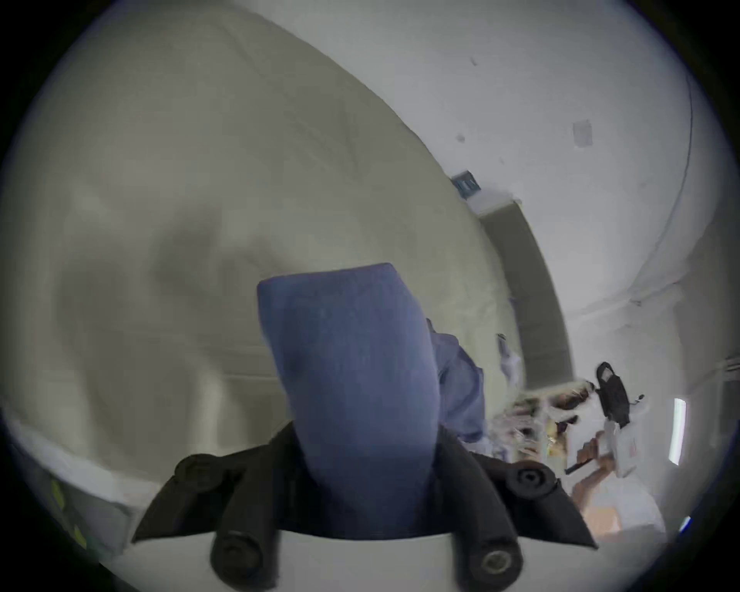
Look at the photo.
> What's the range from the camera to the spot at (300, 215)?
0.203 m.
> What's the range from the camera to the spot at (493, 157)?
0.966 m.
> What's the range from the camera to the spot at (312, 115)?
0.266 m.
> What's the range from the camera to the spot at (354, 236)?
0.257 m.
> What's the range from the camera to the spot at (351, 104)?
0.408 m.
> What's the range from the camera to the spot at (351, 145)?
0.323 m.
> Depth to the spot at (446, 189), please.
0.823 m.
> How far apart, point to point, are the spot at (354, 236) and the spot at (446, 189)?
0.765 m.
